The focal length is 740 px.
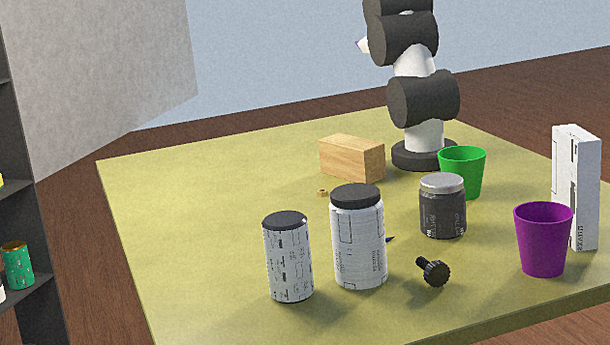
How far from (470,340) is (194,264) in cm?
47.3

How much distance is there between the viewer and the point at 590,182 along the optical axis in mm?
1100

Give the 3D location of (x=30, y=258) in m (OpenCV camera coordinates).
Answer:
(-0.772, 0.242, 2.085)

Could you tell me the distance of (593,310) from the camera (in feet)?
8.80

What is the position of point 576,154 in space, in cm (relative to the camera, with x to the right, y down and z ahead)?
(40.0, -2.7, 108.6)

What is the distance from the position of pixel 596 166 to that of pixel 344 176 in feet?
1.84

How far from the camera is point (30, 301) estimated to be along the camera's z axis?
214.3 cm

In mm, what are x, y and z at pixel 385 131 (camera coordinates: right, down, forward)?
(200, -101, 1824)

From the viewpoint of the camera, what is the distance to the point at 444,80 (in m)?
1.51

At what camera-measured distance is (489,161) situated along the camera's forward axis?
1.55m

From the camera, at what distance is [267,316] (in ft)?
3.42

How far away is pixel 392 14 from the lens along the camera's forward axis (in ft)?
5.02

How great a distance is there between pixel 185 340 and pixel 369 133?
3.072 ft

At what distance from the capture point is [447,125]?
6.001 ft

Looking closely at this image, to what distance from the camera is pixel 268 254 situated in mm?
1053

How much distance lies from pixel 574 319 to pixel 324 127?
132.6 cm

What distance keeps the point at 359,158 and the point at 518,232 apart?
46.8 cm

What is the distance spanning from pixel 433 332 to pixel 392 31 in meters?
0.73
